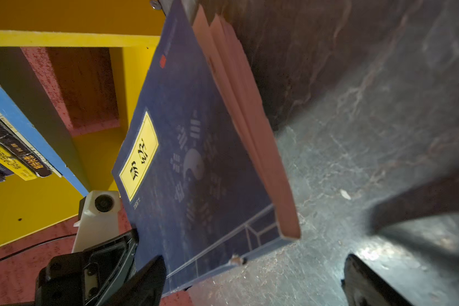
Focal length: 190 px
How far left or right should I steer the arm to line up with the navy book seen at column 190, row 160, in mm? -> 33 mm left
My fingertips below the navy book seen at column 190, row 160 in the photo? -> yes
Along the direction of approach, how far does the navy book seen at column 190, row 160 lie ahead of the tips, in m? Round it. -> 0.03 m
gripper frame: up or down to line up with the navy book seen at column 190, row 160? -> up
